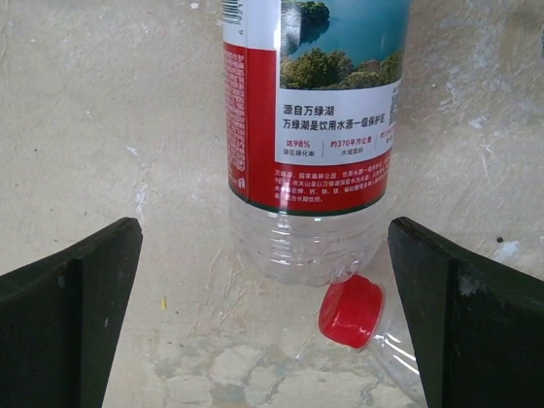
How far off is the red cap @ (350, 314) from whoever took this picture (mm)? Roughly is fine. -> 181 mm
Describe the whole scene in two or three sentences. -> A clear plastic bottle with a red and white label, printed with Chinese text and a picture of water and trees, lies on a worn, pale surface. Below it and to the right is part of another clear bottle with a red cap. Two dark gripper fingers reach in from the lower left and lower right.
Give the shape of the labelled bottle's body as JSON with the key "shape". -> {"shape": "cylindrical"}
Judging by the image, how wide do you think the red cap @ (350, 314) is (mm)? Roughly is fine. -> 26 mm
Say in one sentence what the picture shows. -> The picture shows a gripper's two dark fingers over a scuffed, pale surface with a labelled plastic bottle and part of a second, red-capped one.
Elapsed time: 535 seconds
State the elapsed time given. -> The elapsed time is 535 seconds.
